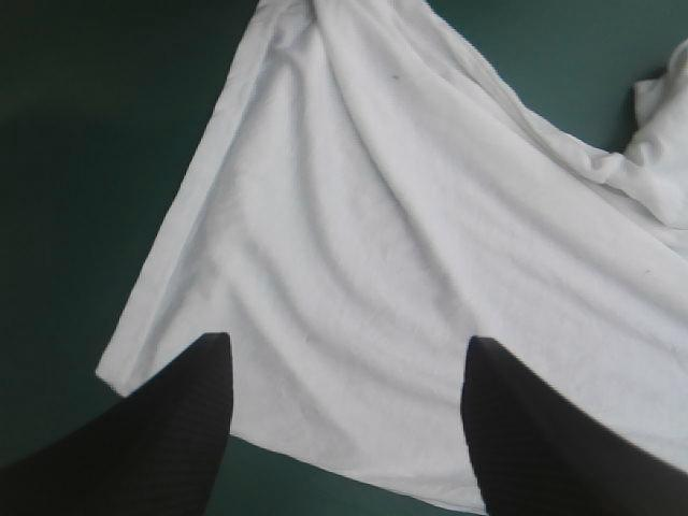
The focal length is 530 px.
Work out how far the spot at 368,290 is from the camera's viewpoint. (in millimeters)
353
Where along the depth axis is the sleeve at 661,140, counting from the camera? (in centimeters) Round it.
38
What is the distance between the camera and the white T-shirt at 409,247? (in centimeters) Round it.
36
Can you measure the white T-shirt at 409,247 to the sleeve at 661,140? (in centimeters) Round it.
20
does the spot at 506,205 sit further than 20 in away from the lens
nope
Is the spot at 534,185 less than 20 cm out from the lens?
nope
